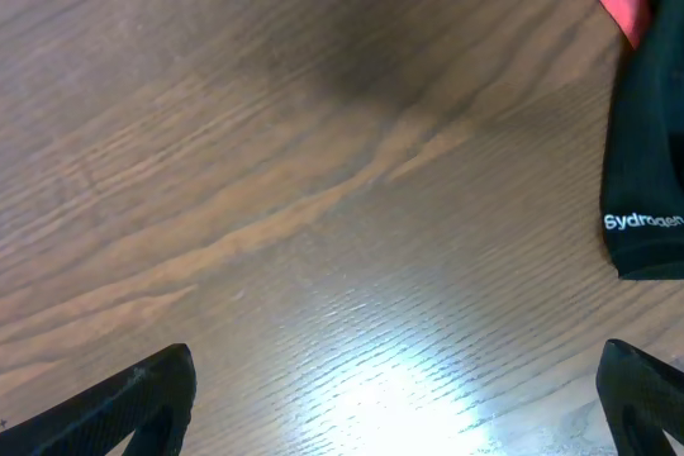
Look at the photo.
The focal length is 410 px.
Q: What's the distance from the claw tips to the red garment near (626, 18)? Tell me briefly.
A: Around 261 millimeters, I'd say.
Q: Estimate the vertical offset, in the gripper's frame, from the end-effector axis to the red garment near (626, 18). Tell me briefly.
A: It's 83 millimeters up.
